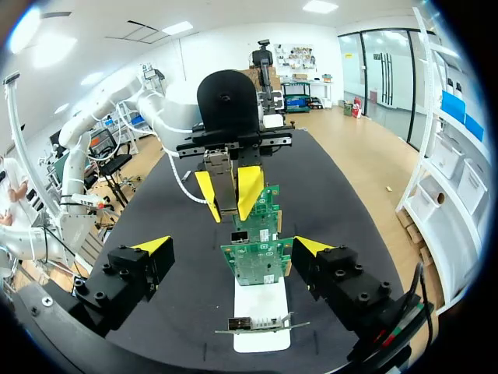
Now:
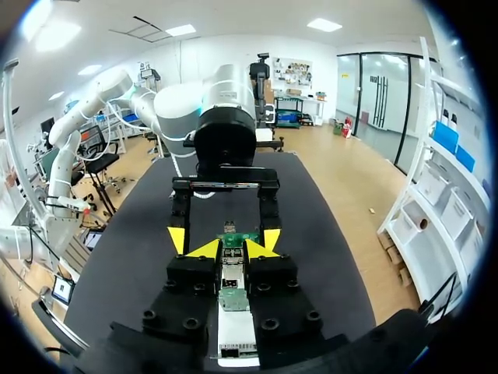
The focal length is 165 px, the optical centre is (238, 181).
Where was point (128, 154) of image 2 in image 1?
[140, 154]
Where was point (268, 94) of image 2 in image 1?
[274, 81]
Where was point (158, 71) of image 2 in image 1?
[161, 70]
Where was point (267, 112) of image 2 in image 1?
[275, 98]
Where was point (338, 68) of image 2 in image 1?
[341, 49]
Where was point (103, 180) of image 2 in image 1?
[118, 181]
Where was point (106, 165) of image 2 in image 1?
[120, 165]
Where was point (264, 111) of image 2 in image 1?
[272, 97]
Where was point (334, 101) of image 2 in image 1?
[341, 82]
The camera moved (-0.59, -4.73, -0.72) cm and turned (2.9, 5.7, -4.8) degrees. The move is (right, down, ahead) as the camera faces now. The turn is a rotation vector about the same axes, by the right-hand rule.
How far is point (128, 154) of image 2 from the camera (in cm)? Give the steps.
Match in image 1: (140, 154)
Lens distortion: too large to triangulate
Depth ≈ 288.6 cm
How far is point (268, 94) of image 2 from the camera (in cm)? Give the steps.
Match in image 1: (274, 81)
Lens distortion: too large to triangulate
Depth ≈ 250.8 cm
